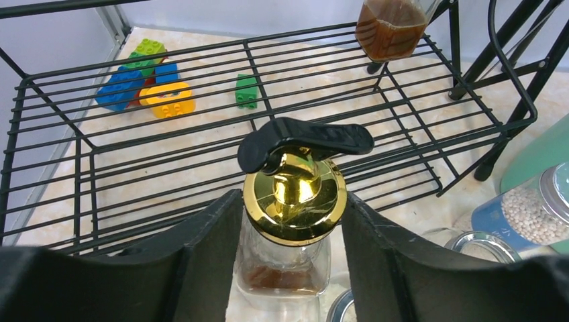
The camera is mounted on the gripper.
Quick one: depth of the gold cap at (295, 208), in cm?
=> 9.6 centimetres
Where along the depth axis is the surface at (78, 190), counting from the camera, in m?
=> 0.316 metres
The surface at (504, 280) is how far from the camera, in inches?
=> 1.6 inches
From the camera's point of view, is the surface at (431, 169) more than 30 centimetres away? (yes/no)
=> Yes
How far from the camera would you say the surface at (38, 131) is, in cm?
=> 40.1 centimetres
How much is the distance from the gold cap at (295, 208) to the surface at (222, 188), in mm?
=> 296 millimetres
